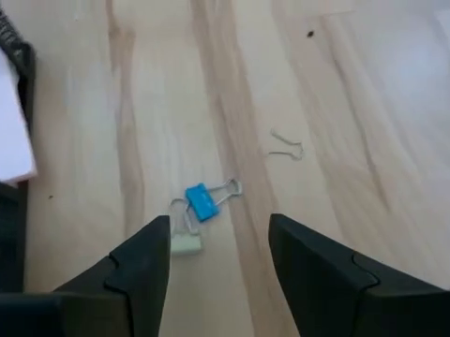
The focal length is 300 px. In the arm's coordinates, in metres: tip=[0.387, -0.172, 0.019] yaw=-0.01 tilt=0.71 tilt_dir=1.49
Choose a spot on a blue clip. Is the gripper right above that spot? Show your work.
Blue clip: at (202, 201)
Spot straight below the gripper: (209, 235)
Error right in the image: about -0.002 m
Error up in the image: about 0.015 m
Image right, in the arm's axes = (cos(yaw), sin(yaw)) = (cos(-0.01), sin(-0.01)) = (1.000, -0.010)
Image up, in the arm's axes = (-sin(yaw), cos(yaw)) = (0.010, 1.000)
Move = error right * image right + error up * image up = -0.002 * (1.000, -0.010) + 0.015 * (0.010, 1.000) = (-0.002, 0.015) m
New position = tip + move = (0.387, -0.172) + (-0.002, 0.015) = (0.385, -0.157) m
Distance to move = sqrt((-0.002)^2 + 0.015^2) = 0.015 m
Lined up (within 0.02 m)? 0.015 < 0.02, so yes
